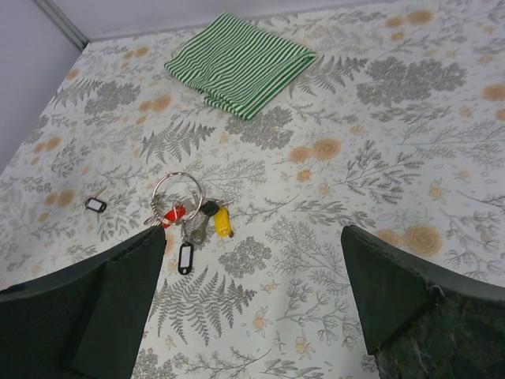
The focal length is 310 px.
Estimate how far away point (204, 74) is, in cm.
61.4
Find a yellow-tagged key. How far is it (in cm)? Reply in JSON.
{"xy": [222, 217], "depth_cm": 45.3}
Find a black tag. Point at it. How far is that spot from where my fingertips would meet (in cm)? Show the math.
Where the fingertips would meet: pixel (253, 231), depth: about 14.9 cm
Black tag: pixel (185, 268), depth: about 44.1 cm
Ahead = object depth - fingertip depth = 44.1 - 14.9 = 29.2 cm
Right of the fingertips: about -10.0 cm
Down from the fingertips: about 8.8 cm
Total distance = sqrt(ahead^2 + right^2 + down^2) = sqrt(29.2^2 + (-10.0)^2 + 8.8^2) = 32.1 cm
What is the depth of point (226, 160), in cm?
51.2
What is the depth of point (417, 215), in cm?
37.9
